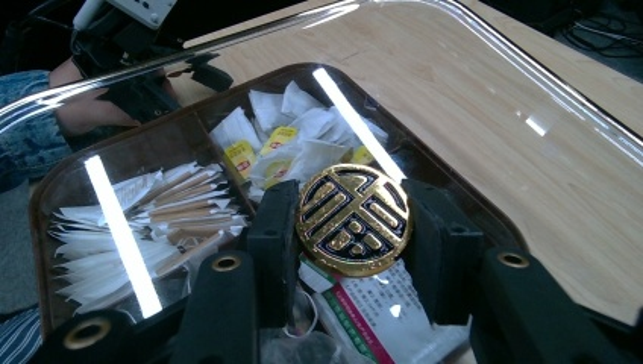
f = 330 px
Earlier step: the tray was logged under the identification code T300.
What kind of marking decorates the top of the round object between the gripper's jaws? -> A raised gold geometric design
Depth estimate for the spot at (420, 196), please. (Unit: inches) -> 3.5 inches.
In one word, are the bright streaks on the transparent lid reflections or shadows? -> Reflections
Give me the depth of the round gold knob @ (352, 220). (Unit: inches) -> 3.5 inches.
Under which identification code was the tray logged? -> The tray was logged under the identification code T300.
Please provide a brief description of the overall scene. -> A black gripper is positioned around a round gold and dark knob on a transparent lid. Beneath the lid is a dark divided tray containing paper-wrapped sticks, white packets with yellow labels and other small packaged items. The tray rests on a light wood-toned surface, and part of a person is visible at the left.
